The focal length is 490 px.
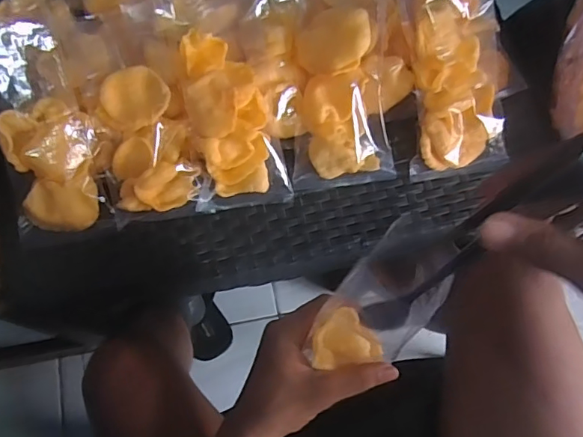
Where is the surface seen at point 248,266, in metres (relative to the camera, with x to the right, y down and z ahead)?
(-0.044, 0.049, 0.505)

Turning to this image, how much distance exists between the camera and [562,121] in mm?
494

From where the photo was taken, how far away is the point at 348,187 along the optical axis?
0.490 metres

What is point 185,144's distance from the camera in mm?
466

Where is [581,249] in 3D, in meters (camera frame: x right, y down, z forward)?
(0.135, 0.015, 0.236)

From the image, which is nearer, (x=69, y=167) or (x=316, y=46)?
(x=69, y=167)

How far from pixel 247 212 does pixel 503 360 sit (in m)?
0.264

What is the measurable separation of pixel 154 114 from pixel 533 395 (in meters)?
0.401

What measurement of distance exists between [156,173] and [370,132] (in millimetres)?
200

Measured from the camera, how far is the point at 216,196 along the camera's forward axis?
47.1 centimetres

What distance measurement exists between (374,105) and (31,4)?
0.329 m

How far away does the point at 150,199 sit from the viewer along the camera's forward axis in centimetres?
46.2

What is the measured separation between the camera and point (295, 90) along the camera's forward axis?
18.81 inches

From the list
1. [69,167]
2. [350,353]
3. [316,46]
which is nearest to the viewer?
[350,353]

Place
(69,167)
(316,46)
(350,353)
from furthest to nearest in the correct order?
(316,46) > (69,167) > (350,353)

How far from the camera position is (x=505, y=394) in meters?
0.415

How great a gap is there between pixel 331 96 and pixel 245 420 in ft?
0.973

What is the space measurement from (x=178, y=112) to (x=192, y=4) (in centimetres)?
9.6

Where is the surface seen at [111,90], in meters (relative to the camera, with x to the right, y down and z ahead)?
(-0.166, -0.116, 0.458)

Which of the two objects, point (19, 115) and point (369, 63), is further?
point (369, 63)

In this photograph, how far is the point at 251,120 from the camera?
45.3 centimetres

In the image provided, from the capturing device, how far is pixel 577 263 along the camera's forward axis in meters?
0.238

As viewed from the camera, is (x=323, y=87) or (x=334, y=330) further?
(x=323, y=87)
